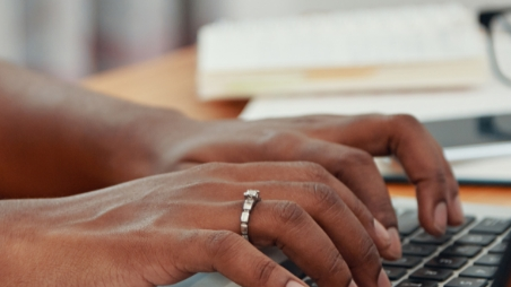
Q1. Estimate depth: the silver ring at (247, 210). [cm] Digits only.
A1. 64.0

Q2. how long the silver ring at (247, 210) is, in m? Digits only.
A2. 0.020

